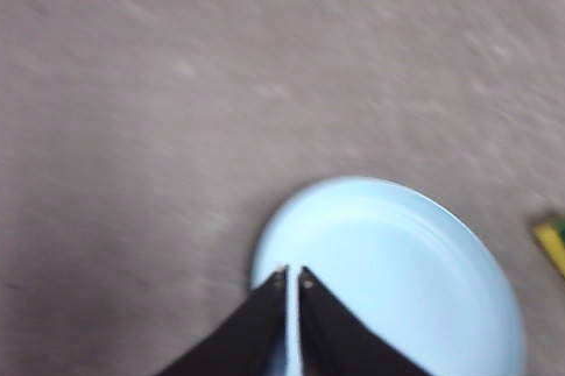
Input: Quick sanity check: is the round shallow light-blue plastic plate near (422, 282) closer than 20cm to the end effector tips? (Y/N)
Output: N
